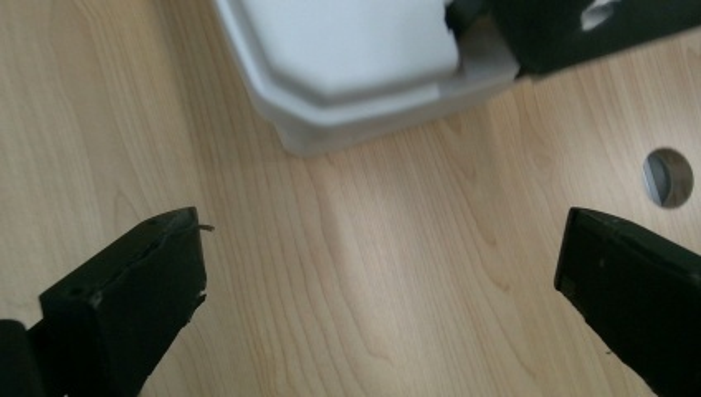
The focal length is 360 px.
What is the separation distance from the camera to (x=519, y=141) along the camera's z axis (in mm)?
262

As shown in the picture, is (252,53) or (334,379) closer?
(252,53)

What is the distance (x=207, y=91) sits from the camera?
0.225m

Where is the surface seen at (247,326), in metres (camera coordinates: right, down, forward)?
(-0.063, 0.079, 0.221)

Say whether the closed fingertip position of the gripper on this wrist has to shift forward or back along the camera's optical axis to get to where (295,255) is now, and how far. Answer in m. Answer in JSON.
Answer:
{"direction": "forward", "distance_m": 0.116}

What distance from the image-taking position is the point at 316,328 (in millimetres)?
228

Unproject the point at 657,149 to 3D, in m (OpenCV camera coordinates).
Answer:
(0.245, -0.039, 0.284)

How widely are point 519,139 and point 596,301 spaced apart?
209 millimetres

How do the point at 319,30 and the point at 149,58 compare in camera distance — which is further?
the point at 149,58

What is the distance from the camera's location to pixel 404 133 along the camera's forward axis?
0.808ft

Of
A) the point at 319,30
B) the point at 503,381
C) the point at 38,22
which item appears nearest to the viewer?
the point at 319,30

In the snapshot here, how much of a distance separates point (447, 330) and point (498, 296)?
4.4 cm

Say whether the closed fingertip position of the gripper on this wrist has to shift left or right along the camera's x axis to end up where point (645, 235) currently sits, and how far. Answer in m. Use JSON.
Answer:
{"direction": "right", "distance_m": 0.050}

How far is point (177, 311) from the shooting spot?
0.252ft

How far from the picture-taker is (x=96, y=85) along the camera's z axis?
0.214 m

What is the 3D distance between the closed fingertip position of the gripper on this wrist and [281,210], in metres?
0.127

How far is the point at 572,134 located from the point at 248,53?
0.263 metres

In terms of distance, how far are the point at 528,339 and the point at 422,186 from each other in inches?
5.26

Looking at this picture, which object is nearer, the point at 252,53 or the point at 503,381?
the point at 252,53

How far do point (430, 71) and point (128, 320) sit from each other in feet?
0.291

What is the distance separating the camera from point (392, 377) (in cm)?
23.5

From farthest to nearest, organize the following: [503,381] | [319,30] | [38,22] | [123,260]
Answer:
[503,381] > [38,22] > [319,30] > [123,260]

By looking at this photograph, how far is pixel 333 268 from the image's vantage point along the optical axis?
23.2cm

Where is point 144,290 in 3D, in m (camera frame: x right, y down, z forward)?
(-0.038, 0.017, 0.066)

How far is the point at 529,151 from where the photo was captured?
0.863ft

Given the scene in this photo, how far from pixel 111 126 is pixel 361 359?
0.692 feet

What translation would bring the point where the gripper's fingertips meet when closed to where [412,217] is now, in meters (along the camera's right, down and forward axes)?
(0.034, 0.007, 0.131)
